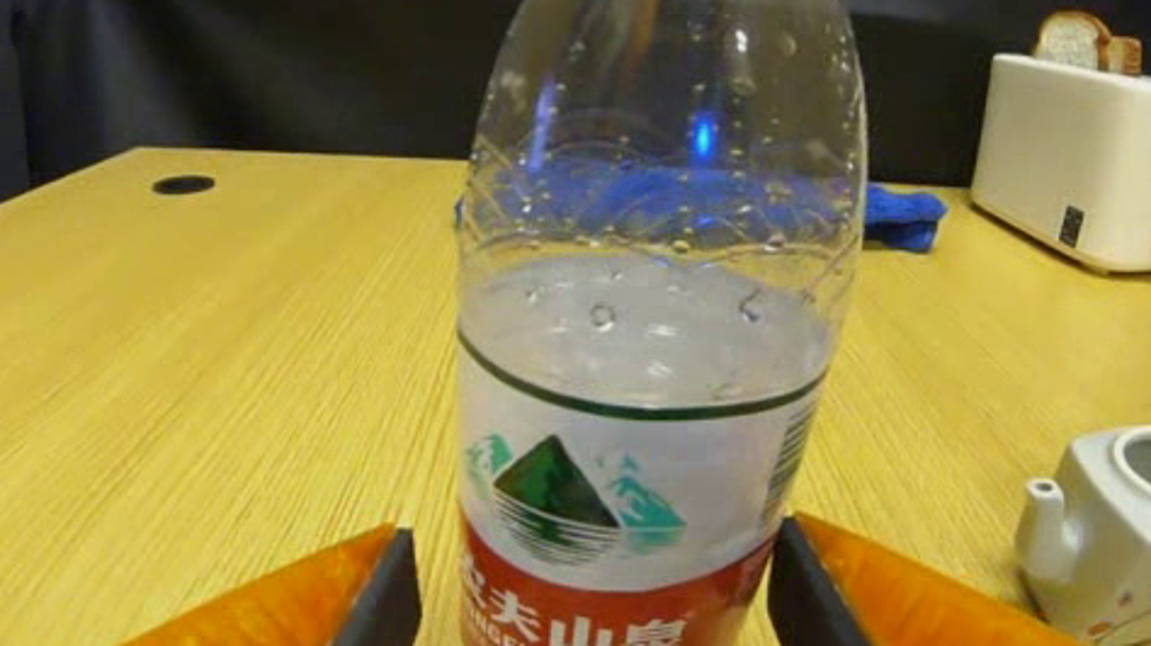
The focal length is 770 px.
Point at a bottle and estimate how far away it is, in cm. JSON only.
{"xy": [668, 151], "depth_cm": 9.4}
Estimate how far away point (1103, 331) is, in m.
0.373
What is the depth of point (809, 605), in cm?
11.7
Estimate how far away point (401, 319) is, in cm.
35.3
